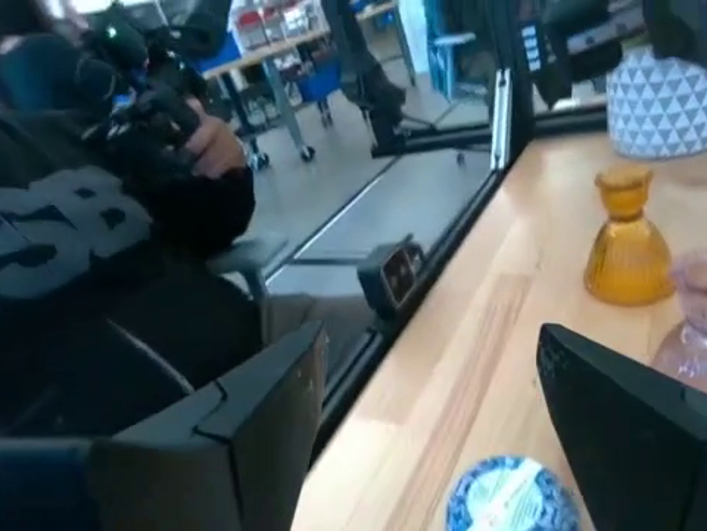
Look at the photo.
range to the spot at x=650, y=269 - 33.2 centimeters
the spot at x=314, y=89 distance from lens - 493.3 centimeters
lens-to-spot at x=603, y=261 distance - 35.0 centimeters
